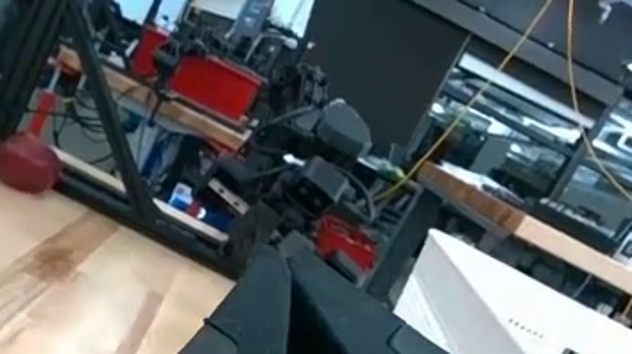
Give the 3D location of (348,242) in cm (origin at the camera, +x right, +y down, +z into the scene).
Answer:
(3.0, 6.6, 59.4)

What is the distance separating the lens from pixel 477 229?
155.7cm

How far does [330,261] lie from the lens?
0.58m

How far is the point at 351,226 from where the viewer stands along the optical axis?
60.7cm

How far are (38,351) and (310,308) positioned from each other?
38.5 cm

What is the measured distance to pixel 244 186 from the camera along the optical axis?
1.933 feet

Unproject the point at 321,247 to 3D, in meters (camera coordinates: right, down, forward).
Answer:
(0.003, 0.071, 0.586)

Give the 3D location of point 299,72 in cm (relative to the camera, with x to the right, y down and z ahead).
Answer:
(-2.6, -15.2, 84.8)

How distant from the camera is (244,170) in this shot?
0.59 meters

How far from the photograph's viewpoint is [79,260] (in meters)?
0.55

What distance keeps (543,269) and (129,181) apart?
1042 millimetres

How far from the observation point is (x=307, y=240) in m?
0.58

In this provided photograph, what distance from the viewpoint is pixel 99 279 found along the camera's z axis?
53.4cm

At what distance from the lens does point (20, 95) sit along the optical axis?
69.2 cm
